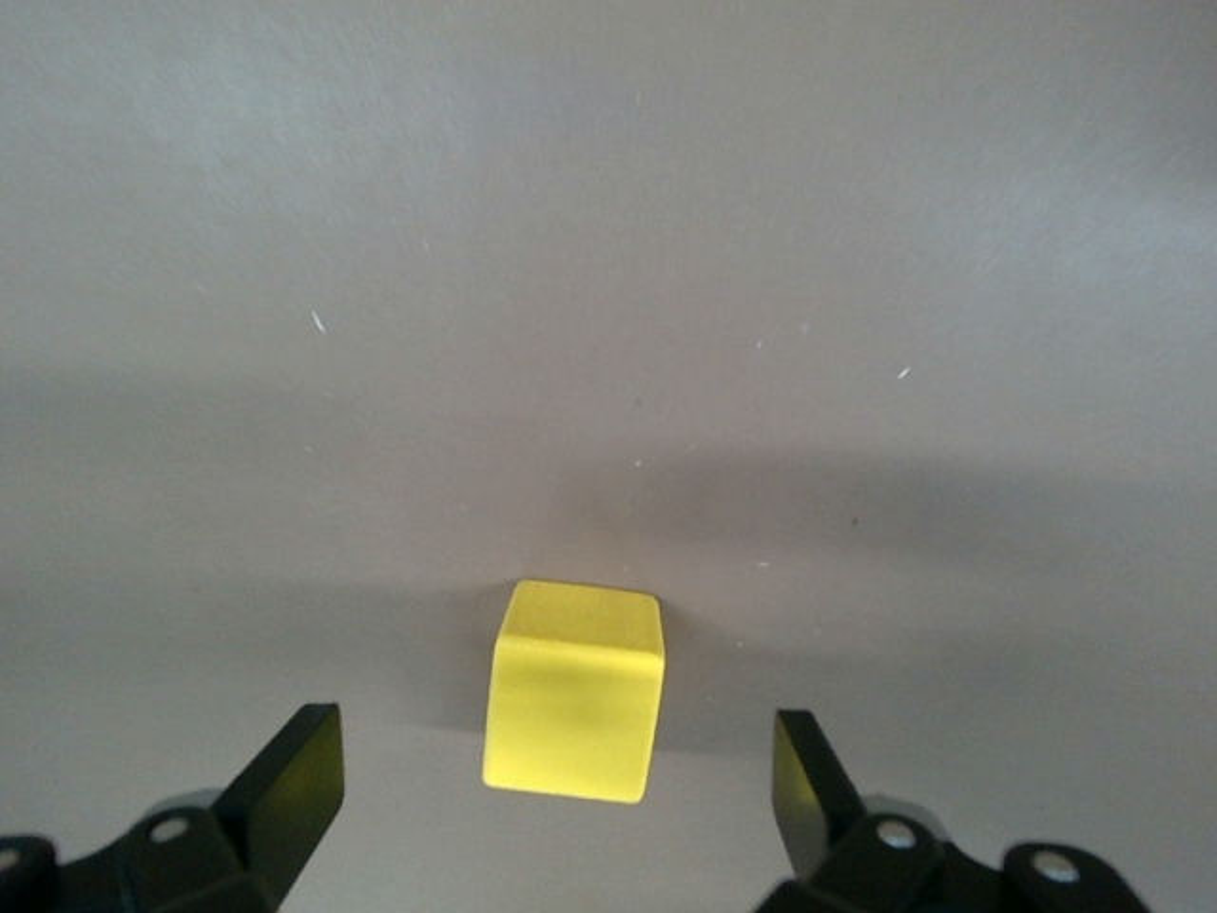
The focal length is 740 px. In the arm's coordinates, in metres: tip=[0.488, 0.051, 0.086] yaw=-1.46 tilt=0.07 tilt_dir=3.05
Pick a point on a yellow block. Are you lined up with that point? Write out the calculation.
Yellow block: at (577, 679)
Where the gripper would land: (582, 586)
Gap right in the image: about 0.000 m
Gap up in the image: about -0.015 m
Image right, in the arm's axes = (cos(yaw), sin(yaw)) = (cos(-1.46), sin(-1.46)) = (0.111, -0.994)
Image up, in the arm's axes = (-sin(yaw), cos(yaw)) = (0.994, 0.111)
Move = gap right * image right + gap up * image up = 0.000 * (0.111, -0.994) + (-0.015) * (0.994, 0.111) = (-0.015, -0.002) m
Goal = tip + move = (0.488, 0.051) + (-0.015, -0.002) = (0.473, 0.049) m
Distance to move = sqrt((-0.015)^2 + (-0.002)^2) = 0.015 m
Lined up (within 0.02 m)? 0.015 < 0.02, so yes
